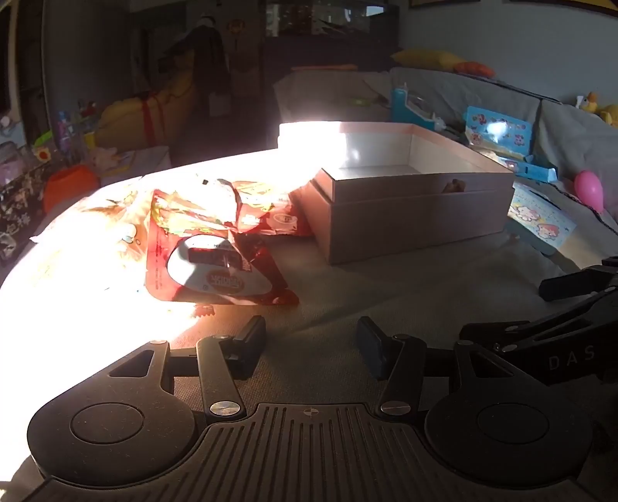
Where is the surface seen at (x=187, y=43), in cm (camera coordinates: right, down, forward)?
(-77.4, -133.4, 133.8)

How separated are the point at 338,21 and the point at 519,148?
162.3 centimetres

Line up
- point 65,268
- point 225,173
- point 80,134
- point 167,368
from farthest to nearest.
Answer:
point 80,134
point 225,173
point 65,268
point 167,368

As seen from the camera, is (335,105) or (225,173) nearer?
(225,173)

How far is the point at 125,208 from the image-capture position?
0.237 metres

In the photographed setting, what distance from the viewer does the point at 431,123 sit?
2.892ft

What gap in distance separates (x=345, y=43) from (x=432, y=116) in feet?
3.606

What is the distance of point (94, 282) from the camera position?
0.156 meters

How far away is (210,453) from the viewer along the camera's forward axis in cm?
4.5

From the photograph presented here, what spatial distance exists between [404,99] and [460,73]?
1.856 feet

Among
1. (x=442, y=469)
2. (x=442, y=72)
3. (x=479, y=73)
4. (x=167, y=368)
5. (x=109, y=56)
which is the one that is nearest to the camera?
(x=442, y=469)

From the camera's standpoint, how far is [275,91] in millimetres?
1623

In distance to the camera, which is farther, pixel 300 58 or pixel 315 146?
pixel 300 58

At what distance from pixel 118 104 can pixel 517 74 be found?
2188 mm

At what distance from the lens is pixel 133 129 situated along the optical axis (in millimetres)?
1377

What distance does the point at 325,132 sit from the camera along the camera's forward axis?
0.330m

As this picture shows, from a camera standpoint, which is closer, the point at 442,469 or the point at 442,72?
the point at 442,469

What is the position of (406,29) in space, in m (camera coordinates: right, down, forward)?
(0.688, -1.602, 1.500)

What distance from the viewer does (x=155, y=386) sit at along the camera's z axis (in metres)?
0.063

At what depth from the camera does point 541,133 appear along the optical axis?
708 mm

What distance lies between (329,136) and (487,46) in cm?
143.1

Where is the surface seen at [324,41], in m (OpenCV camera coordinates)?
(0.096, -1.381, 1.490)

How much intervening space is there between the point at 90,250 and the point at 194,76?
180.1cm
